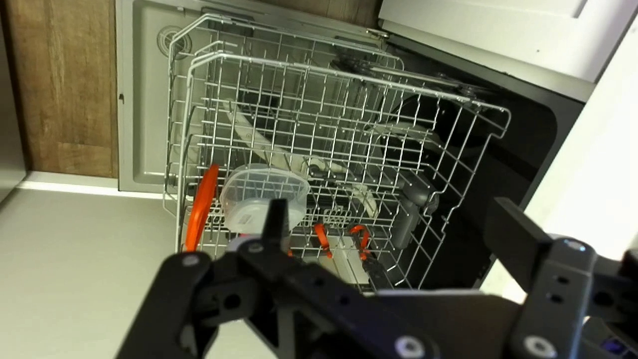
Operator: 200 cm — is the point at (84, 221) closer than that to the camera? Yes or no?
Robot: Yes
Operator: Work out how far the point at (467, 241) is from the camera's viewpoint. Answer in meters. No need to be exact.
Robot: 0.76 m
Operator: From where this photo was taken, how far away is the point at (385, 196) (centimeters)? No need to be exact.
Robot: 92 cm
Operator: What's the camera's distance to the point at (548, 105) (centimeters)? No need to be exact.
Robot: 57 cm
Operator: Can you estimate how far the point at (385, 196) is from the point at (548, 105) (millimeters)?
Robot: 429 mm
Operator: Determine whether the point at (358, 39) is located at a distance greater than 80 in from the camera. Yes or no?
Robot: No
